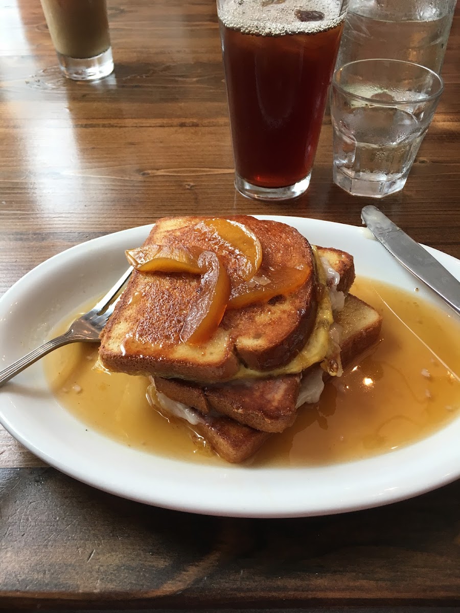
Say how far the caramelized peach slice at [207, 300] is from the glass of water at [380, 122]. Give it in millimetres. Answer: 224 millimetres
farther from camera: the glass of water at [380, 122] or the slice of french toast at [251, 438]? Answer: The glass of water
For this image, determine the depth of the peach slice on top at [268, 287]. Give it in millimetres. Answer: 360 millimetres
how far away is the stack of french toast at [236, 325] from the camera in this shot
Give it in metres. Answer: 0.353 metres
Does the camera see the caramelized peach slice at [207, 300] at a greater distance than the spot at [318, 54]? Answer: No
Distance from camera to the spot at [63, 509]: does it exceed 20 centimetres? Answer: Yes
